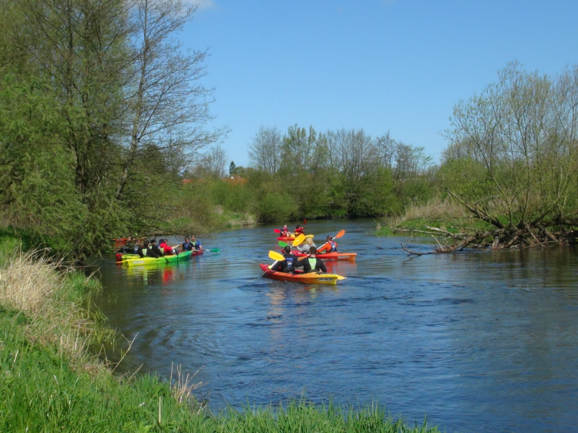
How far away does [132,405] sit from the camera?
5.02m

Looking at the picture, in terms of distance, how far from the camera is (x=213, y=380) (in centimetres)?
772

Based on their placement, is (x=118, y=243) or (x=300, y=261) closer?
(x=300, y=261)

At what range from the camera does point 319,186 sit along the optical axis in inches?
2352

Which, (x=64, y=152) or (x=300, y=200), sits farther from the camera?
(x=300, y=200)

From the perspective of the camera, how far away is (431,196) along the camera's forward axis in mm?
52746

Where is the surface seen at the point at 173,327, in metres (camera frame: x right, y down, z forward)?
(-2.09, 1.99, 11.03)

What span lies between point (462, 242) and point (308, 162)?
1672 inches

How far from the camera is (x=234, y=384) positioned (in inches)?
297

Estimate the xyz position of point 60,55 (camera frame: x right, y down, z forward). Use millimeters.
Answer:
(-6764, -4757, 18130)

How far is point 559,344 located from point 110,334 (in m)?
6.99

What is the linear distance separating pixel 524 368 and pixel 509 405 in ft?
4.94

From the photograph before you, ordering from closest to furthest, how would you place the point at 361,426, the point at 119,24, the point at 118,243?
the point at 361,426 < the point at 119,24 < the point at 118,243

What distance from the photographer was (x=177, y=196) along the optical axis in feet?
65.9

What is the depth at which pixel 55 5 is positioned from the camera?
714 inches

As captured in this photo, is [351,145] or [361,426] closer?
[361,426]

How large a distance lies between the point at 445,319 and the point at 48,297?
22.4 ft

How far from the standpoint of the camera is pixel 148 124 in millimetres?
19442

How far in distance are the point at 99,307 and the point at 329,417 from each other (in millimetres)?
8694

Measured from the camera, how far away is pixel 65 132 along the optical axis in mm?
16431

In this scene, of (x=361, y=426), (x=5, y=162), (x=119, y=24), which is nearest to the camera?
(x=361, y=426)

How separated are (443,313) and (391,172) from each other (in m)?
54.6

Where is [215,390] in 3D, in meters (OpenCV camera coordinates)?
(-0.87, 2.06, 7.28)
